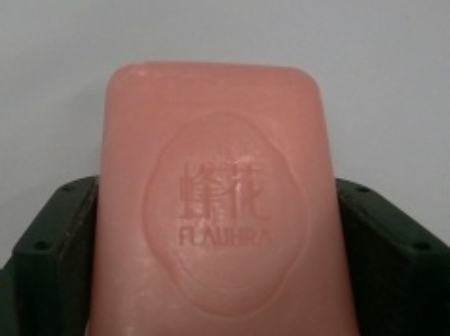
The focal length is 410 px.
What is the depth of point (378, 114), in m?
0.127
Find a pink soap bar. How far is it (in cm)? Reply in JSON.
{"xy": [225, 327], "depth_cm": 7.1}
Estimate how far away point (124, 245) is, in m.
0.075
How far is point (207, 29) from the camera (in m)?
0.136
